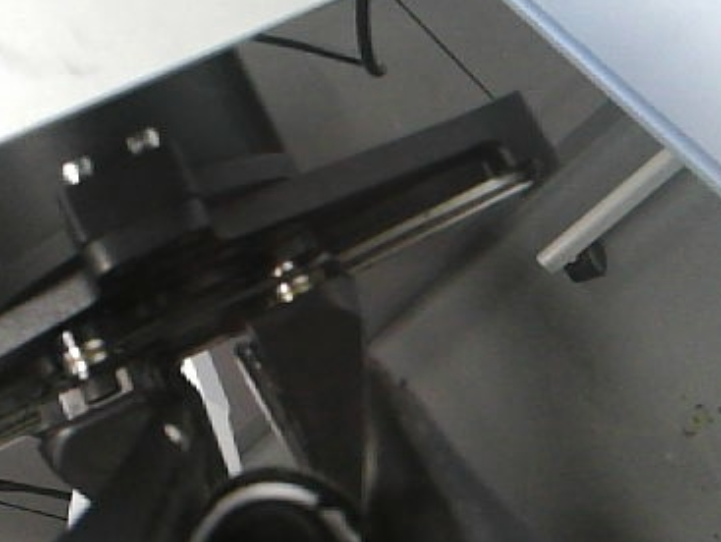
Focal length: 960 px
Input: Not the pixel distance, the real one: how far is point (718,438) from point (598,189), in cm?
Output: ~32.6 cm
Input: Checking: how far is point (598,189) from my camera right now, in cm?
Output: ~124.5 cm
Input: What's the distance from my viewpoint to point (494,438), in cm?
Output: ~124.2 cm
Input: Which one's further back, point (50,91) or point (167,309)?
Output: Point (167,309)
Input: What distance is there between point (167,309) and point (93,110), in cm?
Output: ~3.8 cm
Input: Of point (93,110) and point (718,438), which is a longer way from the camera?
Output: Point (718,438)
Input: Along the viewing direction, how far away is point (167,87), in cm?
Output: ~17.5 cm
